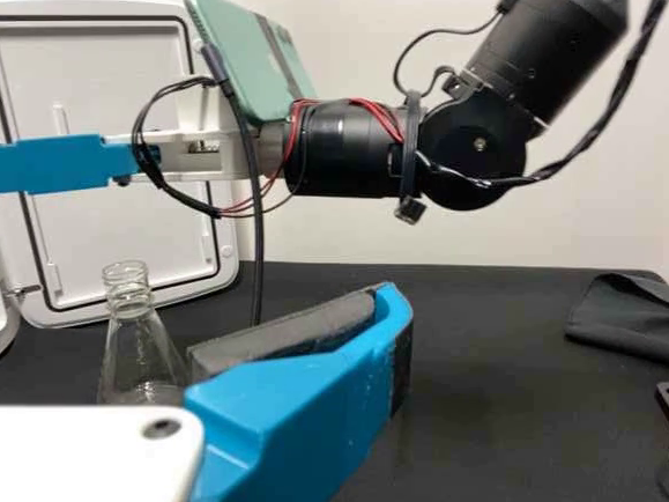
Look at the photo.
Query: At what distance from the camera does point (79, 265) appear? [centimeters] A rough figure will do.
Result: 63 centimeters.
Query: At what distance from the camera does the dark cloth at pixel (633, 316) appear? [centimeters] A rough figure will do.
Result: 57 centimeters.
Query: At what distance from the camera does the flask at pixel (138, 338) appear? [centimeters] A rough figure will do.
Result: 43 centimeters.
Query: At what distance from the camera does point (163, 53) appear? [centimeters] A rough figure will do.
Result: 63 centimeters.
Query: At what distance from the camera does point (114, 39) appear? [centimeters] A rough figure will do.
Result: 60 centimeters.
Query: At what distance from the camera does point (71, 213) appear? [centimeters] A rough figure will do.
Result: 62 centimeters.
